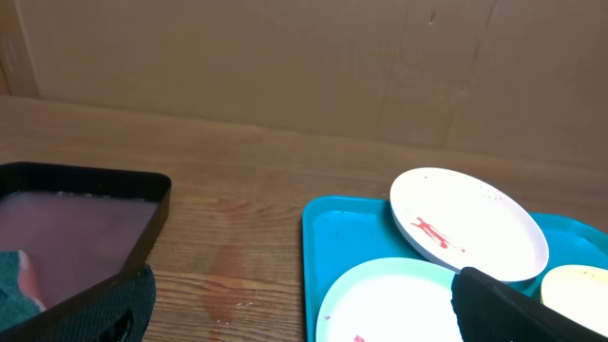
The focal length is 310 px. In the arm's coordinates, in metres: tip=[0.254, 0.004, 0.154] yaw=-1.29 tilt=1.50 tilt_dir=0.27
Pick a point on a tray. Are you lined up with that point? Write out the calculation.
Tray: pixel (343, 228)
Going straight down, the gripper lands: below the picture
Offset right in the picture ≈ 0.071 m
Offset up in the picture ≈ 0.220 m
Picture right, in the arm's axes = (cos(yaw), sin(yaw)) = (cos(-1.29), sin(-1.29)) = (0.277, -0.961)
Picture up, in the arm's axes = (-sin(yaw), cos(yaw)) = (0.961, 0.277)
Move = offset right · picture right + offset up · picture up = 0.071 · (0.277, -0.961) + 0.220 · (0.961, 0.277) = (0.231, -0.007) m
Target = tip + move = (0.254, 0.004) + (0.231, -0.007) = (0.485, -0.003) m
Length of the move = √(0.231² + (-0.007)²) = 0.231 m
Lined up (within 0.02 m)? 0.231 ≥ 0.02, so no
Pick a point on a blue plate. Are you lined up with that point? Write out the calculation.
Blue plate: pixel (389, 304)
Going straight down, the gripper lands: below the picture
Offset right in the picture ≈ 0.104 m
Offset up in the picture ≈ 0.118 m
Picture right, in the arm's axes = (cos(yaw), sin(yaw)) = (cos(-1.29), sin(-1.29)) = (0.277, -0.961)
Picture up, in the arm's axes = (-sin(yaw), cos(yaw)) = (0.961, 0.277)
Move = offset right · picture right + offset up · picture up = 0.104 · (0.277, -0.961) + 0.118 · (0.961, 0.277) = (0.142, -0.067) m
Target = tip + move = (0.254, 0.004) + (0.142, -0.067) = (0.396, -0.063) m
Length of the move = √(0.142² + (-0.067)²) = 0.157 m
Lined up (within 0.02 m)? 0.157 ≥ 0.02, so no
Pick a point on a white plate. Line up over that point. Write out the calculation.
White plate: pixel (471, 223)
Going straight down, the gripper lands: below the picture
Offset right in the picture ≈ 0.245 m
Offset up in the picture ≈ 0.250 m
Picture right, in the arm's axes = (cos(yaw), sin(yaw)) = (cos(-1.29), sin(-1.29)) = (0.277, -0.961)
Picture up, in the arm's axes = (-sin(yaw), cos(yaw)) = (0.961, 0.277)
Move = offset right · picture right + offset up · picture up = 0.245 · (0.277, -0.961) + 0.250 · (0.961, 0.277) = (0.308, -0.166) m
Target = tip + move = (0.254, 0.004) + (0.308, -0.166) = (0.562, -0.162) m
Length of the move = √(0.308² + (-0.166)²) = 0.350 m
Lined up before the move (within 0.02 m)? 0.350 ≥ 0.02, so no
